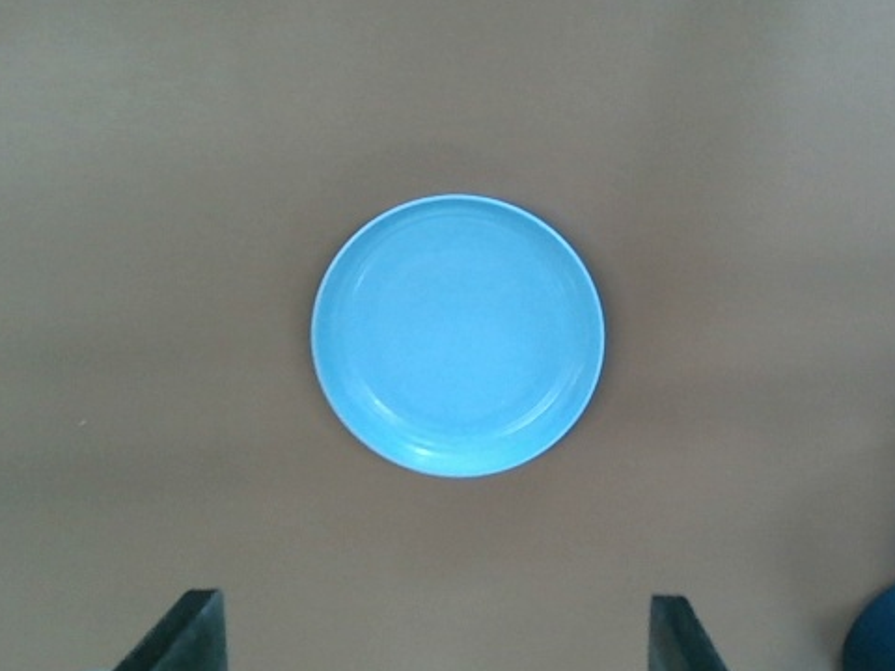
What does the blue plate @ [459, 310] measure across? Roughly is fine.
20 cm
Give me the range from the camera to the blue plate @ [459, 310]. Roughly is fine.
50 cm
